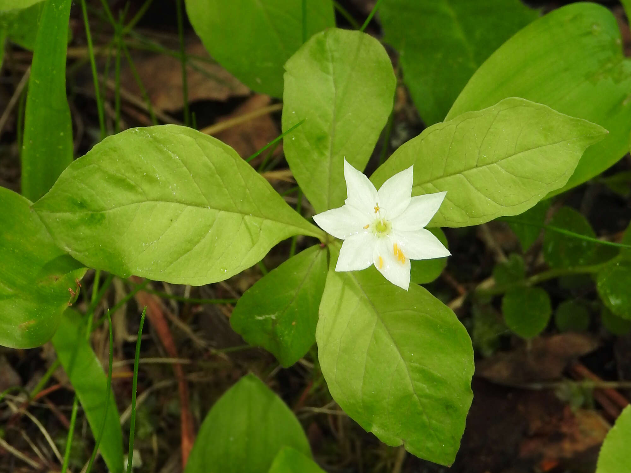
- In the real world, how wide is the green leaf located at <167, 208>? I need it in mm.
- About 16 millimeters.
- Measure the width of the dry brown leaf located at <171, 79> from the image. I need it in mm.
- About 11 millimeters.
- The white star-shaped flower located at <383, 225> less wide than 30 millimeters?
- Yes.
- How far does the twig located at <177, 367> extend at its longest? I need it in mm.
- About 29 millimeters.
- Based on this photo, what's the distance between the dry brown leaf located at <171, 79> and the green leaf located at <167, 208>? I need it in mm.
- About 54 millimeters.
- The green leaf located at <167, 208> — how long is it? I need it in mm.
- About 29 millimeters.
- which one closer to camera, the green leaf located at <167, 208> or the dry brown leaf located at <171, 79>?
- The green leaf.
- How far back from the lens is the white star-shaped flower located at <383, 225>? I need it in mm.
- About 82 millimeters.
